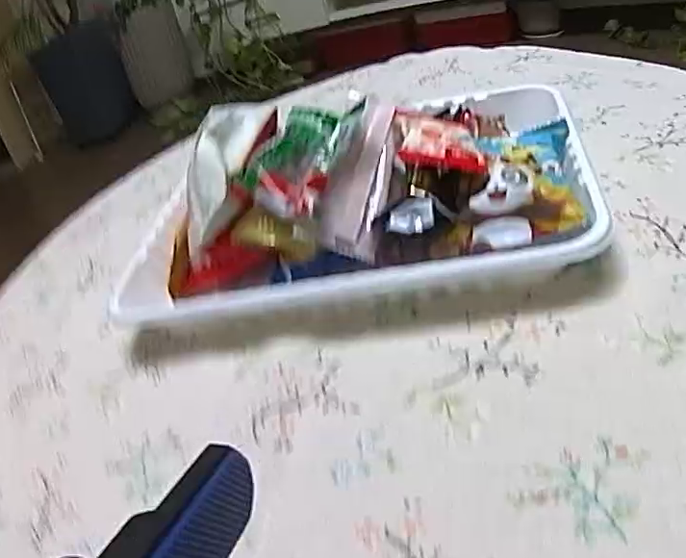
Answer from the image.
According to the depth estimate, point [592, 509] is 18.1 centimeters from the camera.
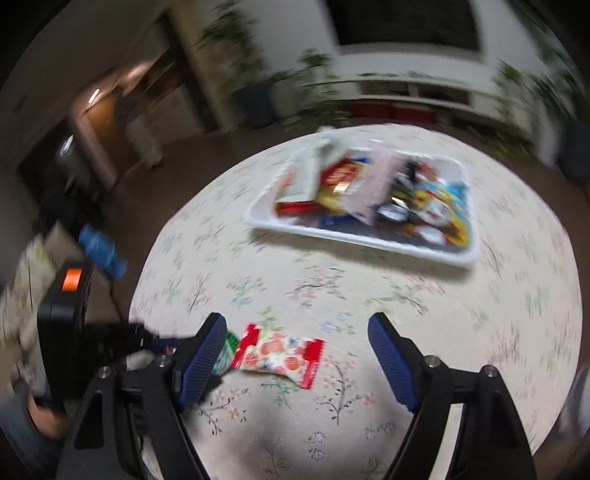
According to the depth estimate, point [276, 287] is 23.5 centimeters from the camera.
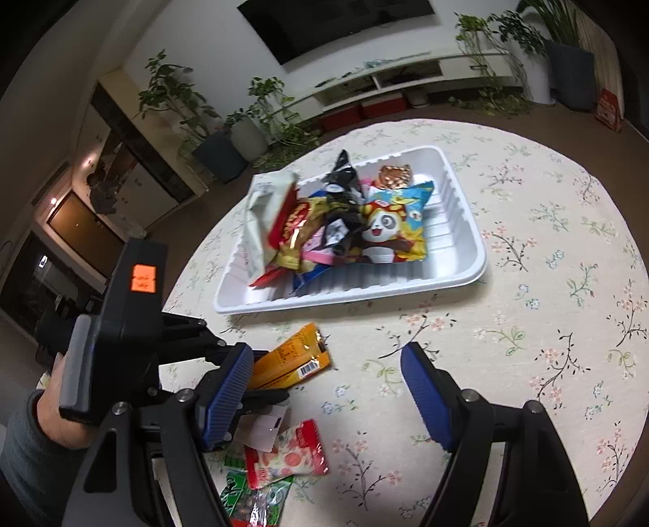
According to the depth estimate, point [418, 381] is 9.1 centimeters from the camera.
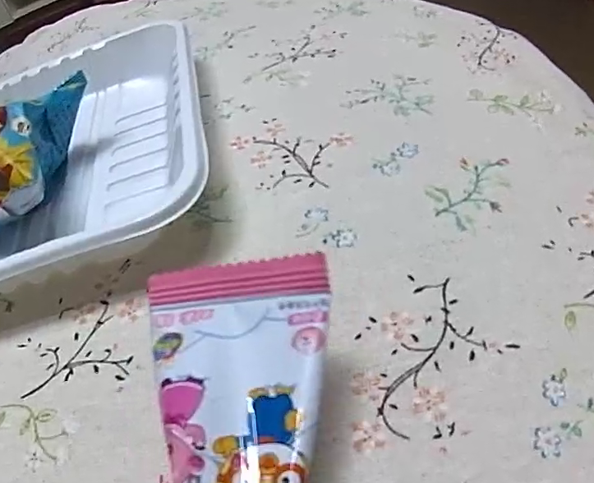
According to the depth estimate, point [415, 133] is 22.2 centimeters from the camera.
